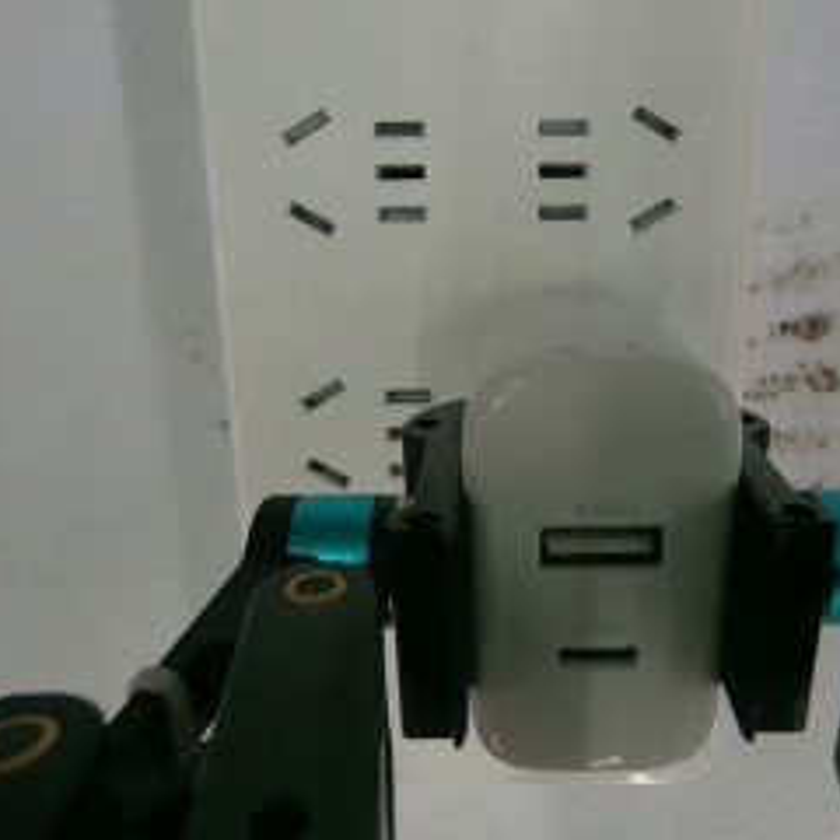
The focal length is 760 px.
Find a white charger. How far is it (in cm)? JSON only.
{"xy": [600, 414], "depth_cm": 8.2}
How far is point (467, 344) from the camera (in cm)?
12.6
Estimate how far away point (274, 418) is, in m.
0.129
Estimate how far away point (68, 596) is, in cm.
16.7
